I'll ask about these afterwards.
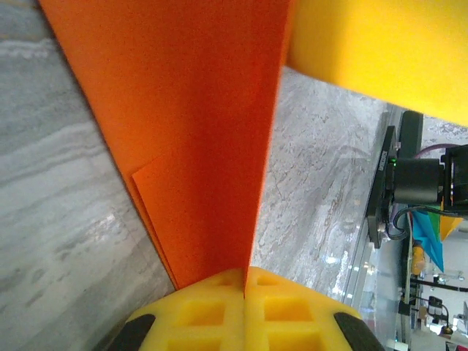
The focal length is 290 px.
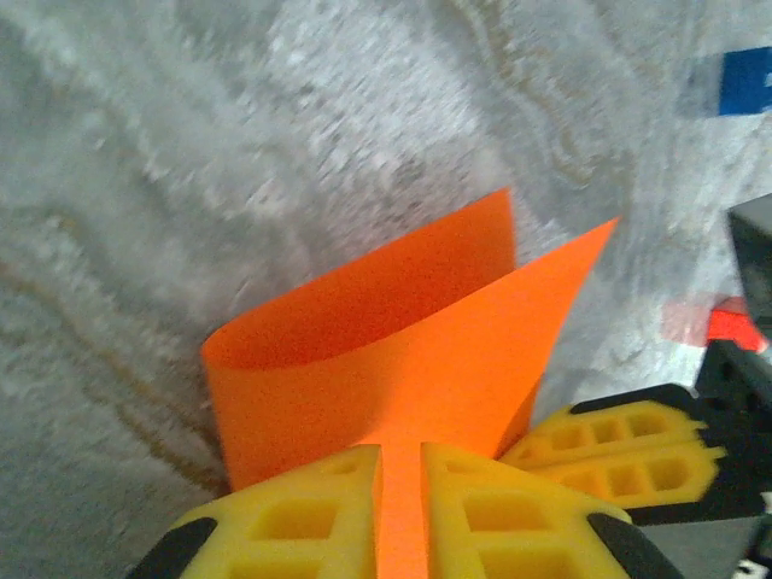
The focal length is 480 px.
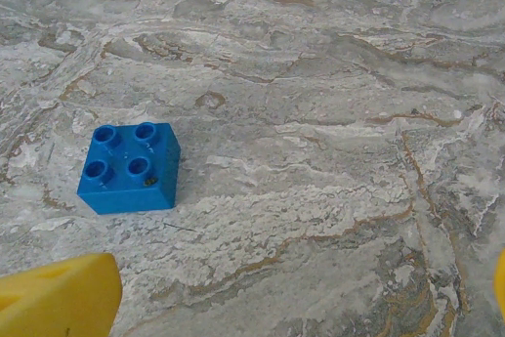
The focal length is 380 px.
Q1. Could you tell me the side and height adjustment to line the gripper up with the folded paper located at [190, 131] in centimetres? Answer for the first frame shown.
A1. left by 1.4 centimeters, up by 5.0 centimeters

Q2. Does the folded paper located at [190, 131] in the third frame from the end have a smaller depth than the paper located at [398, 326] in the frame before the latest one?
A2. yes

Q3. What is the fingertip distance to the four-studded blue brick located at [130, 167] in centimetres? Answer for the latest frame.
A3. 8.6 centimeters

